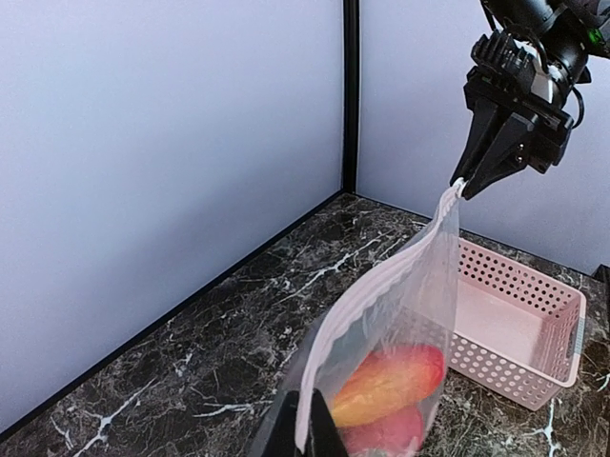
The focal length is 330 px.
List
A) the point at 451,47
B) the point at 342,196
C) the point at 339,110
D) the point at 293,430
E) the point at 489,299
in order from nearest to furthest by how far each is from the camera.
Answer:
the point at 293,430 < the point at 489,299 < the point at 451,47 < the point at 339,110 < the point at 342,196

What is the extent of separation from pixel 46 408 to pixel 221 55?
2.084ft

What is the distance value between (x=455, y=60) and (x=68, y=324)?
88.1cm

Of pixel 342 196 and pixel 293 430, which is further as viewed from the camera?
pixel 342 196

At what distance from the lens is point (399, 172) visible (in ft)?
2.70

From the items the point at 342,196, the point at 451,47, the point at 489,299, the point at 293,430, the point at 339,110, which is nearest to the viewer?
the point at 293,430

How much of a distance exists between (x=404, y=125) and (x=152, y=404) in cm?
78.1

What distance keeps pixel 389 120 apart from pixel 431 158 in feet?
0.47

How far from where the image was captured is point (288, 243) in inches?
26.93

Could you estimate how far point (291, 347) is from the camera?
463 mm

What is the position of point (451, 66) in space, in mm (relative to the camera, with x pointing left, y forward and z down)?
(-343, 609, -364)

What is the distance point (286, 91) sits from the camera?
2.047 feet

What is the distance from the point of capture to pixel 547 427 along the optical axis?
0.960 feet

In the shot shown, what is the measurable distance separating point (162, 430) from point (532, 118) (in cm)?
51.4

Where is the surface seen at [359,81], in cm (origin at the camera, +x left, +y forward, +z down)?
(-16.2, 77.4, -38.3)

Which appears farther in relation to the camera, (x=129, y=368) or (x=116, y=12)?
(x=129, y=368)

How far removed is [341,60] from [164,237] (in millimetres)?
593

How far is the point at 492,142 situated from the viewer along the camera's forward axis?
226 mm

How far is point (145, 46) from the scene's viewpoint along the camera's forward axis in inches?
14.46

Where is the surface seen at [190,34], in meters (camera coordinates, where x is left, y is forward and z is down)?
(0.160, 0.414, -0.294)

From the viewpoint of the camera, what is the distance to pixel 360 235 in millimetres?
699

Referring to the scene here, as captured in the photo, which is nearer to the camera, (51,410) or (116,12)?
(116,12)

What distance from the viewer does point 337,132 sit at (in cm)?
82.0
